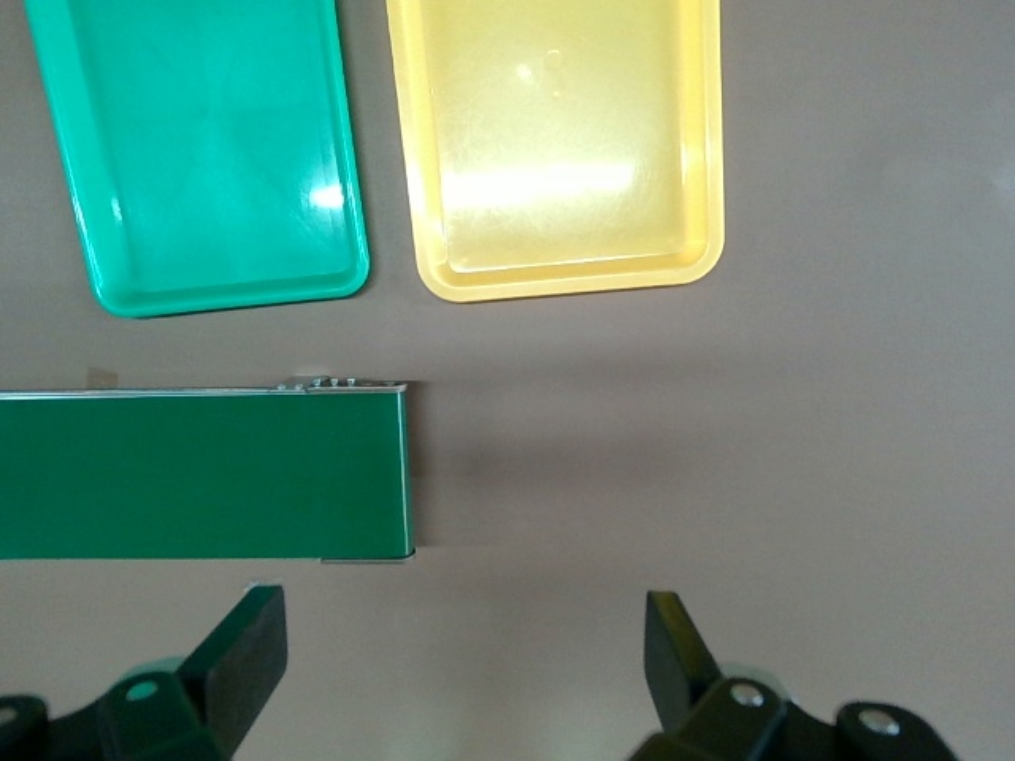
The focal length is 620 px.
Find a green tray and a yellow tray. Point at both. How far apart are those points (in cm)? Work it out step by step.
Green tray: pixel (199, 110), depth ≈ 53.3 cm
Yellow tray: pixel (562, 119), depth ≈ 52.7 cm
Difference in the image plane ≈ 31.8 cm
Depth difference = 53.3 - 52.7 = 0.6 cm
Straight-line distance = √(difference in the image plane² + depth difference²) = √(31.8² + 0.6²) = 31.8 cm
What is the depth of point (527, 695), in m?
0.644
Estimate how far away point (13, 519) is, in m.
0.541
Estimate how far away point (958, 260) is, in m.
0.545
